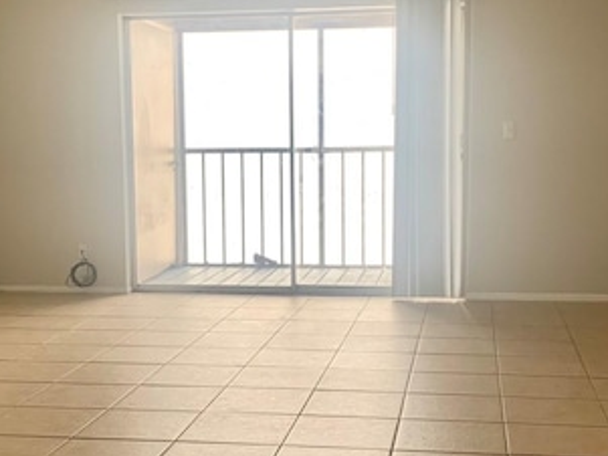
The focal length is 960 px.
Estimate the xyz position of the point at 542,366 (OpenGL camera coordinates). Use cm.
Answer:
(112, -65, -453)

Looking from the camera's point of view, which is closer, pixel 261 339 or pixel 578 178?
pixel 261 339

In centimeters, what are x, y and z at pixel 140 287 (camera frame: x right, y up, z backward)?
(-118, -43, -691)

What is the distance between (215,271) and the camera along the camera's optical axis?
7811 millimetres

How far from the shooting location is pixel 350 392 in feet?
13.4

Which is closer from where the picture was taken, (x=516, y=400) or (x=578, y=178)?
(x=516, y=400)

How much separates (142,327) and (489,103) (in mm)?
2664

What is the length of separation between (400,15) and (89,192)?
2.48 m

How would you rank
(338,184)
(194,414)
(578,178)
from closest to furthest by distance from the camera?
(194,414)
(578,178)
(338,184)

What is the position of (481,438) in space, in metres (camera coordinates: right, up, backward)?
(0.64, -0.76, -3.46)

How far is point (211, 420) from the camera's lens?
3.70 metres

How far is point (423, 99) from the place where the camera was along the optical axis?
20.8ft

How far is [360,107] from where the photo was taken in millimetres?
7435

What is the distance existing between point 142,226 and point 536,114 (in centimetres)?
293

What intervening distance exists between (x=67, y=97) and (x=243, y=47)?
1541mm

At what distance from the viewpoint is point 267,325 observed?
5.62 metres

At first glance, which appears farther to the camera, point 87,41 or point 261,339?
point 87,41

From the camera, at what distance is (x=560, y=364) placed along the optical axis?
457 cm

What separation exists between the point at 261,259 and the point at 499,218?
2333mm

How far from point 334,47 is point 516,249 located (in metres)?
2.10

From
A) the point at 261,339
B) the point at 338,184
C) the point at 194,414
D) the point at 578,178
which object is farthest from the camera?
the point at 338,184

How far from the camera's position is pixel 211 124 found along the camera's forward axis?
25.7 feet

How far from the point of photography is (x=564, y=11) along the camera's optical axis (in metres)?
6.18
